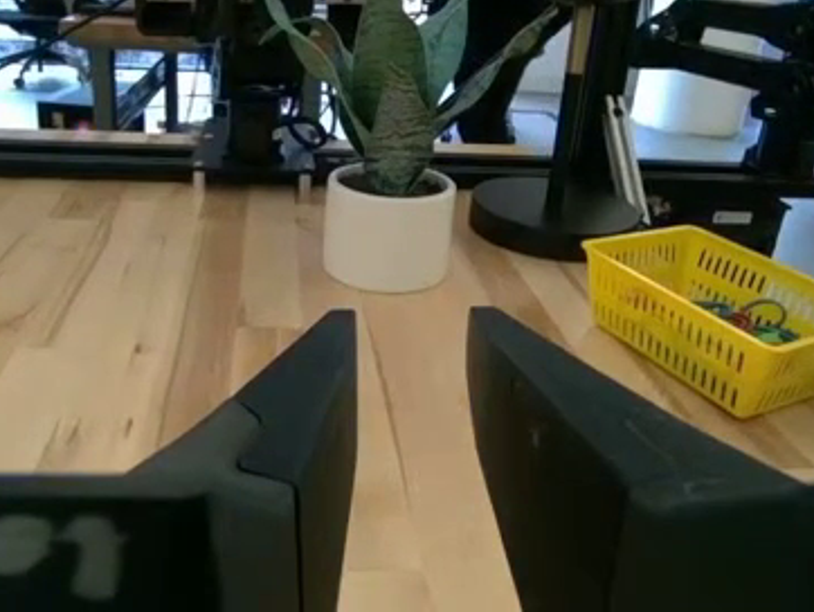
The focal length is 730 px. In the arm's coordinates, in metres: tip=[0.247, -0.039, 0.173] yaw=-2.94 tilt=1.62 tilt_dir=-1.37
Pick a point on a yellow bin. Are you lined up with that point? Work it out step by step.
Yellow bin: at (691, 338)
Going straight down, the gripper lands: below the image
Offset right in the image ≈ 0.199 m
Offset up in the image ≈ 0.291 m
Image right, in the arm's axes = (cos(yaw), sin(yaw)) = (cos(-2.94), sin(-2.94)) = (-0.980, -0.200)
Image up, in the arm's axes = (-sin(yaw), cos(yaw)) = (0.200, -0.980)
Move = offset right × image right + offset up × image up = 0.199 × (-0.980, -0.200) + 0.291 × (0.200, -0.980) = (-0.137, -0.325) m
Target = tip + move = (0.247, -0.039) + (-0.137, -0.325) = (0.110, -0.364) m
Length of the move = √((-0.137)² + (-0.325)²) = 0.353 m
Lined up (within 0.02 m)? 0.353 ≥ 0.02, so no
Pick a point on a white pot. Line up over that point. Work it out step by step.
White pot: at (385, 232)
Going straight down, the gripper lands: below the image
Offset right in the image ≈ 0.021 m
Offset up in the image ≈ 0.410 m
Image right, in the arm's axes = (cos(yaw), sin(yaw)) = (cos(-2.94), sin(-2.94)) = (-0.980, -0.200)
Image up, in the arm's axes = (-sin(yaw), cos(yaw)) = (0.200, -0.980)
Move = offset right × image right + offset up × image up = 0.021 × (-0.980, -0.200) + 0.410 × (0.200, -0.980) = (0.061, -0.406) m
Target = tip + move = (0.247, -0.039) + (0.061, -0.406) = (0.308, -0.445) m
Length of the move = √(0.061² + (-0.406)²) = 0.411 m
Lined up before the move (within 0.02 m)? 0.411 ≥ 0.02, so no
